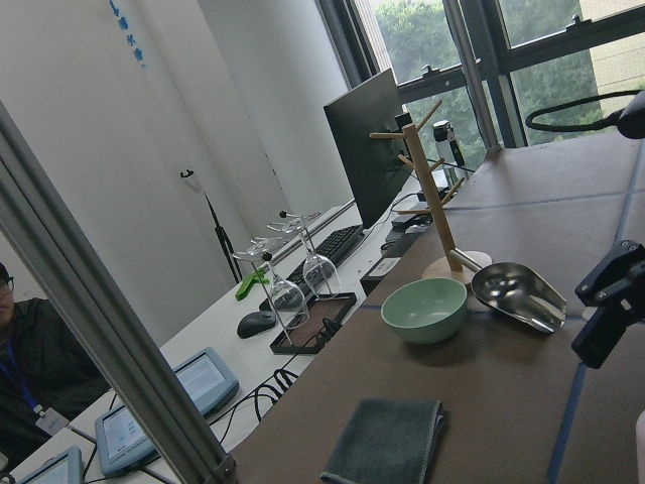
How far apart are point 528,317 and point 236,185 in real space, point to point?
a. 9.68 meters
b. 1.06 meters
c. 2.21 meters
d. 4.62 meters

c

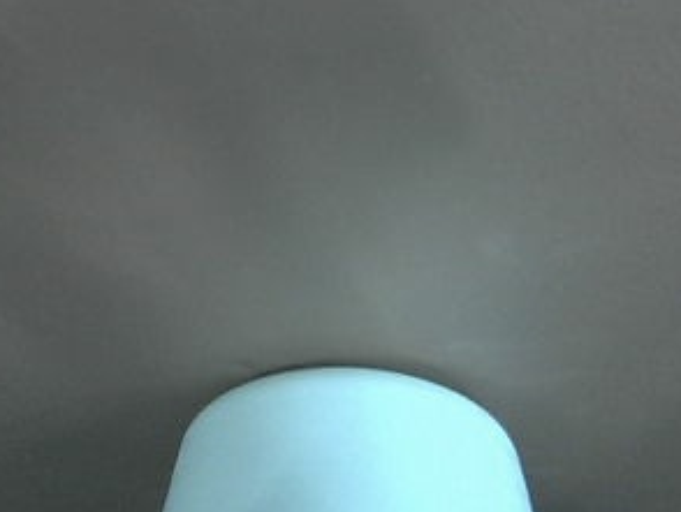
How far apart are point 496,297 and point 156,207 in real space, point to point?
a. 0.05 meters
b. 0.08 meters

a

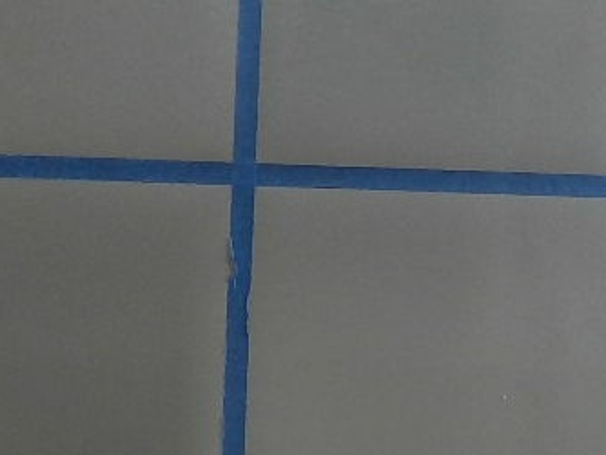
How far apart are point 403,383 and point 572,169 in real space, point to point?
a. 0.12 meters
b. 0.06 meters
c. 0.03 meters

a

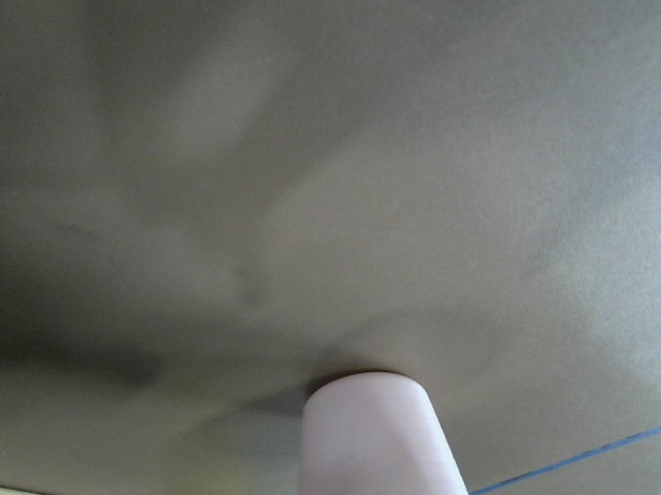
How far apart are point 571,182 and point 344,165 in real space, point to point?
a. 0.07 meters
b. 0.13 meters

a

